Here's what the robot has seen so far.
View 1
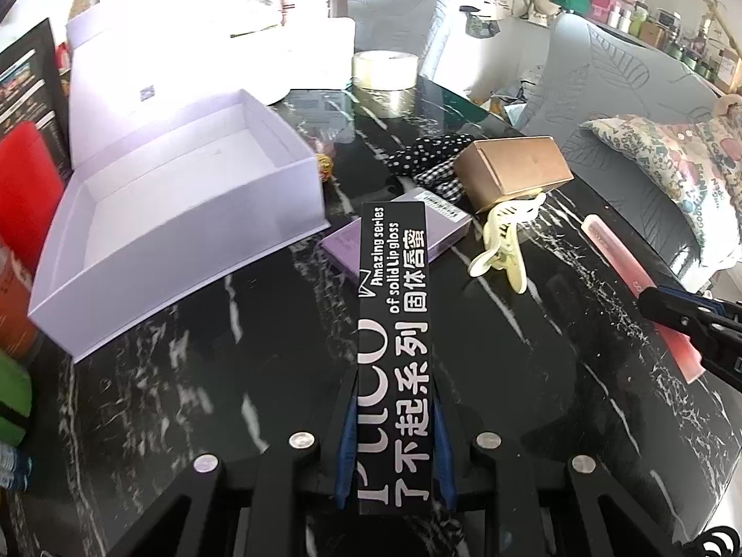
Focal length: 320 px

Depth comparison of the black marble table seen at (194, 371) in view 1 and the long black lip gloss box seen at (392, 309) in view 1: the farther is the black marble table.
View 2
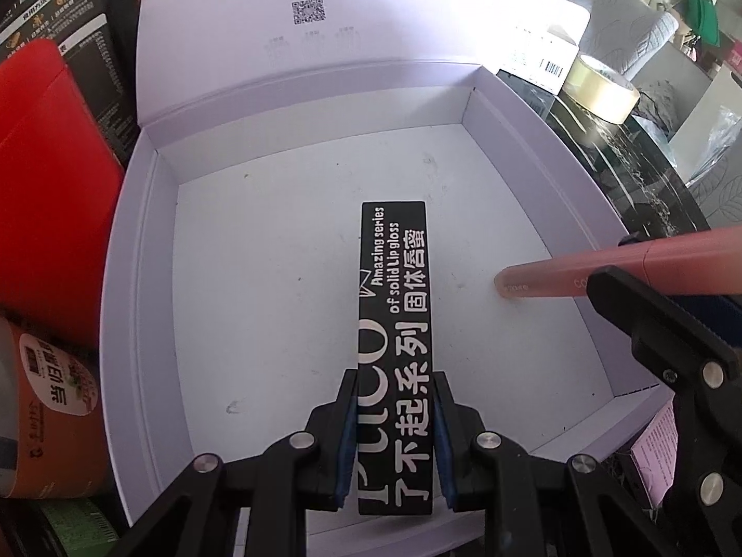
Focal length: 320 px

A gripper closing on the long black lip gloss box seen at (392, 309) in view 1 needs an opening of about 2.4 centimetres.
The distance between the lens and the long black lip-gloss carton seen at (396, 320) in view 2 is 10.8 centimetres.
